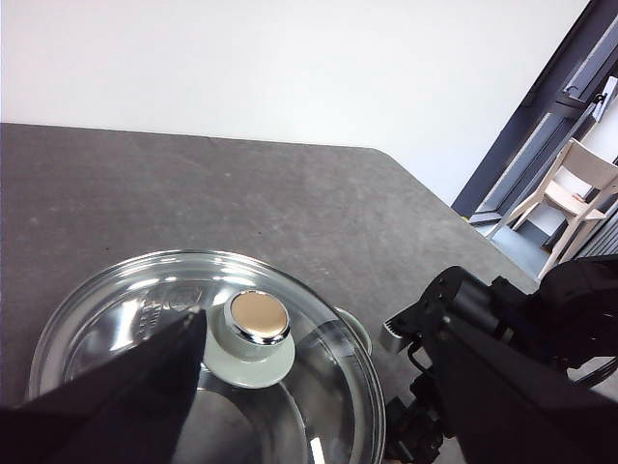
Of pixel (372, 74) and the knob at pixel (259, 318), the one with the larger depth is pixel (372, 74).
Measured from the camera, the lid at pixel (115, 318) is 317 millimeters away.
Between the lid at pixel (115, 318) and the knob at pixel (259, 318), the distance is 115 millimeters.
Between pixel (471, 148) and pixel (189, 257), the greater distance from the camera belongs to pixel (471, 148).
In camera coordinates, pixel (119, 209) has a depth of 599 millimeters.
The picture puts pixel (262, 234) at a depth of 685 millimeters.
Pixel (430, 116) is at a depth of 1239 millimeters.
